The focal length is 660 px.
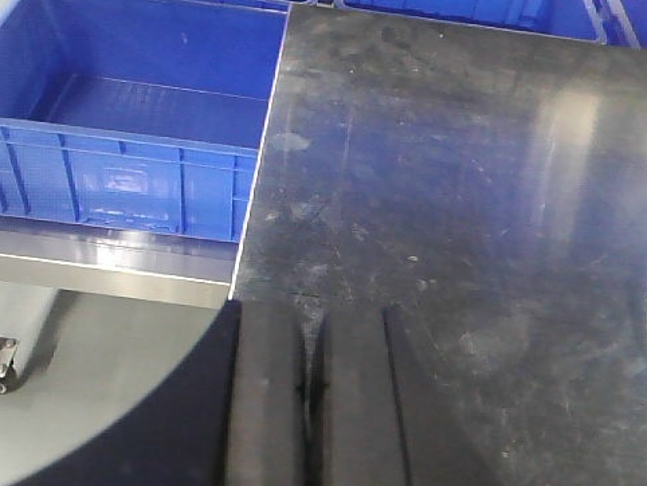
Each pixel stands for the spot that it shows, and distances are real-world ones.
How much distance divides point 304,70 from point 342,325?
0.384 m

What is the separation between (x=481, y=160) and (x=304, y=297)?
0.523ft

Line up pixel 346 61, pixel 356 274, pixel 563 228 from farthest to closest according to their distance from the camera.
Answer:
1. pixel 346 61
2. pixel 563 228
3. pixel 356 274

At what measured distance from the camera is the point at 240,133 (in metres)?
1.019

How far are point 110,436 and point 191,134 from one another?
0.962m

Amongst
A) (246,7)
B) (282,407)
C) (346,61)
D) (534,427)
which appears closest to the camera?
(282,407)

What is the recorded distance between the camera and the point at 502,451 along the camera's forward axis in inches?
11.62

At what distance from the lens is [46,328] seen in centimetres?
124.8

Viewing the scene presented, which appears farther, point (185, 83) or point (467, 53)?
point (185, 83)

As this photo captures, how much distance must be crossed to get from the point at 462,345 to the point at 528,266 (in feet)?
0.225

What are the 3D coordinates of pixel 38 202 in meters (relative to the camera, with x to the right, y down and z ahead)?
(-0.369, -0.053, 0.847)

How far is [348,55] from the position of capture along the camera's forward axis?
1.586ft

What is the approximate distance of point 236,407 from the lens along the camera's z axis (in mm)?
89

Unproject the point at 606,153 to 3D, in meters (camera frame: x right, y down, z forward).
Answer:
(0.182, -0.058, 0.438)

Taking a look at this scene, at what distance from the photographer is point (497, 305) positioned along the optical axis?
0.347 meters

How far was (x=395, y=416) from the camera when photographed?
0.089m

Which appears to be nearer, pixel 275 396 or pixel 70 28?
pixel 275 396

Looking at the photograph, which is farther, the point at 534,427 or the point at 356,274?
the point at 356,274

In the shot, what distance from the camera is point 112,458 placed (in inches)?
2.86

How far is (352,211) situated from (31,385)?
0.988 meters

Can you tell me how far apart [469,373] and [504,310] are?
0.146ft

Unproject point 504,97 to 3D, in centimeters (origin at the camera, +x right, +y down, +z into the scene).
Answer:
(12.6, -10.2, 46.8)

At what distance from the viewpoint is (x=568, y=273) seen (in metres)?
0.368
